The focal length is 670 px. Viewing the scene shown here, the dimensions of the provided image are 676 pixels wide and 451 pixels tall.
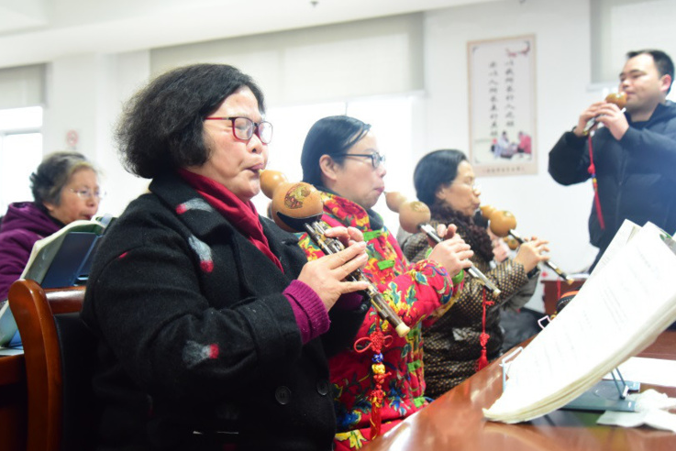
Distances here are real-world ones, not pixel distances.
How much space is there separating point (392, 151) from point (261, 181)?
367 centimetres

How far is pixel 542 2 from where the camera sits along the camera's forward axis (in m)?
4.59

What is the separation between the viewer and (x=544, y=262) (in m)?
2.15

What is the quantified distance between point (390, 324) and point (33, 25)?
540cm

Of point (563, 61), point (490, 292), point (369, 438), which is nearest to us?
point (369, 438)

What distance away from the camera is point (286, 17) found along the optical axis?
5159 mm

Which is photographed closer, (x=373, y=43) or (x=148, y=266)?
(x=148, y=266)

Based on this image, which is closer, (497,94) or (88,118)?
(497,94)

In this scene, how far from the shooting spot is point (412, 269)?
1456mm

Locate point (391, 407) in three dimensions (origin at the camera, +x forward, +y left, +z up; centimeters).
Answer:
(143, -11, -39)

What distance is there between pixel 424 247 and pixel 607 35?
297cm

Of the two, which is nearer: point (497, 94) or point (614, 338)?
point (614, 338)

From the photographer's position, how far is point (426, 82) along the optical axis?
5.00 m

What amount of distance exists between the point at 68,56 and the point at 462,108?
3.65 m

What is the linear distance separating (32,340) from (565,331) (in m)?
0.83

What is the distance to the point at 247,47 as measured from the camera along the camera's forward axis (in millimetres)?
5619

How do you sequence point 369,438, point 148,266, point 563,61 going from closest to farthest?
point 148,266, point 369,438, point 563,61

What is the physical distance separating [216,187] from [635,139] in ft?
5.86

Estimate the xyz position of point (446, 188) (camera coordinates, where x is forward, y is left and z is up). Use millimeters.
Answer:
(2589, -423, 145)

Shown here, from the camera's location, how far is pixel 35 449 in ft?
3.60

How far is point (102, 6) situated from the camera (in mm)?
5347

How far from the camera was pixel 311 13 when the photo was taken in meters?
5.04

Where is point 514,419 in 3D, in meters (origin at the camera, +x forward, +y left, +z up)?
(0.80, -0.21, -0.23)
